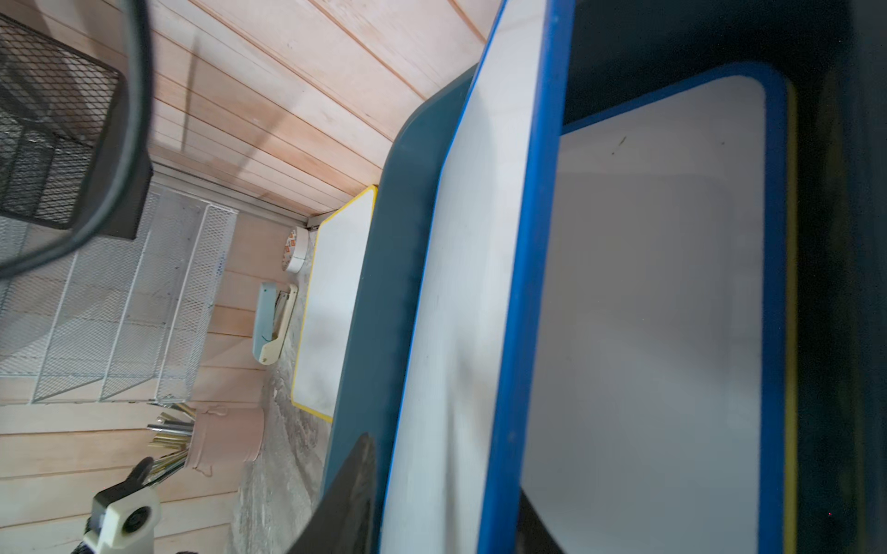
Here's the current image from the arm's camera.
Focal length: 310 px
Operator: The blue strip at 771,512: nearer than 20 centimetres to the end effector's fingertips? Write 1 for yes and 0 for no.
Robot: 1
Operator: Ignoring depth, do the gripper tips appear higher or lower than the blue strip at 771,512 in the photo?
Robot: higher
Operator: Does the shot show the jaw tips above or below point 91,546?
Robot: above
